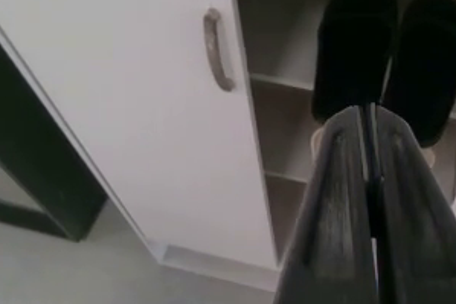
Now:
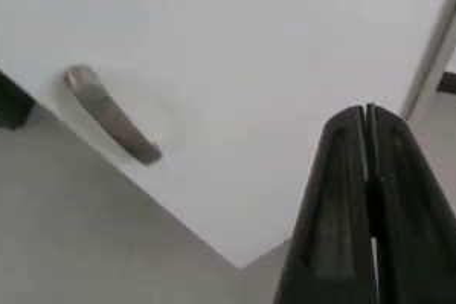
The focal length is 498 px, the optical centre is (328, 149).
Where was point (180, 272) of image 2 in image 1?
out of view
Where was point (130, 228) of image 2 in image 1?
out of view
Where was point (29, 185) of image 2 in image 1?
[89, 294]
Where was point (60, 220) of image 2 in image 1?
out of view
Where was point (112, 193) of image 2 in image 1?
[166, 302]
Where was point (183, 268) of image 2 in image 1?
out of view
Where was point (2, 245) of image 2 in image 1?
out of view
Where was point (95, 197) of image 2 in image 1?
out of view
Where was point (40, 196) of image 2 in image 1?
out of view
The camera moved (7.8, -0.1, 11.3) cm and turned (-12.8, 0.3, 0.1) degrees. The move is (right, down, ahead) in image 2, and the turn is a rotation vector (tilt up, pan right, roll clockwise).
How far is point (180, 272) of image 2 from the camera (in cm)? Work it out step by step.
In image 1: out of view, so can't triangulate
Depth by eye: about 92.1 cm
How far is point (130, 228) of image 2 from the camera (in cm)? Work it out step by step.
In image 1: out of view, so can't triangulate
Depth by eye: about 94.8 cm
